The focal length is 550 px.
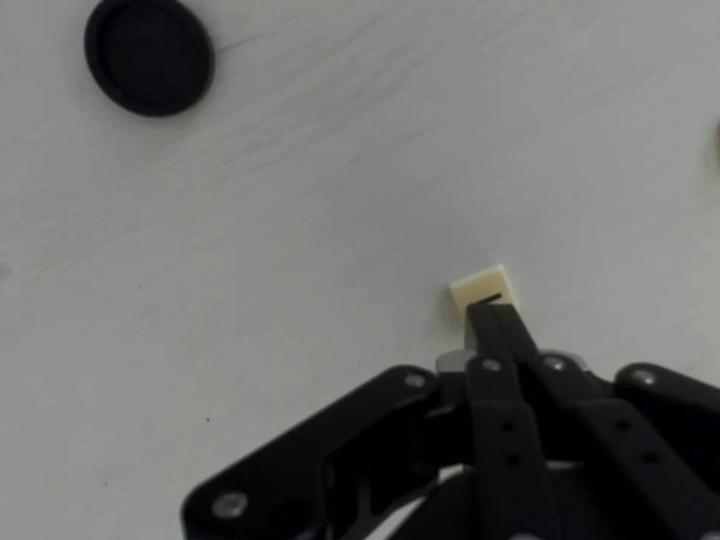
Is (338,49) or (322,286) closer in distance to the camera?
(338,49)

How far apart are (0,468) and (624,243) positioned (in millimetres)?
222

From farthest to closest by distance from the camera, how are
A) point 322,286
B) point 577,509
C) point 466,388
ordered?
point 322,286
point 466,388
point 577,509

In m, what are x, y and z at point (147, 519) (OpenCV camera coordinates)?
(-0.077, 0.091, 0.206)

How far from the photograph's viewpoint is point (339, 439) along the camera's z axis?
10.1 centimetres

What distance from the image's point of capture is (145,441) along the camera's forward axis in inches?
7.63

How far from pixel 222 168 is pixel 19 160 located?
0.055 metres

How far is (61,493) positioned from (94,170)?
0.117 metres

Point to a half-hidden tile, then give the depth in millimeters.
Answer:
[481, 288], 176 millimeters

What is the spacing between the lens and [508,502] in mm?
75

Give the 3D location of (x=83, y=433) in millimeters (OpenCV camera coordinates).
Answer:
(-93, 55, 192)

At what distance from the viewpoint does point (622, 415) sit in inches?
3.86

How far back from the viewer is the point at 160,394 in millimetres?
187

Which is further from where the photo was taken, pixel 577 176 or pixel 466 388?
pixel 577 176

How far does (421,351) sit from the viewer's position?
0.185 meters

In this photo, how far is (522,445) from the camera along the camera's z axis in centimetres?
9.1

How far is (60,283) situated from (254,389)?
0.068 meters

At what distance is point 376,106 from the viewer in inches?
6.19
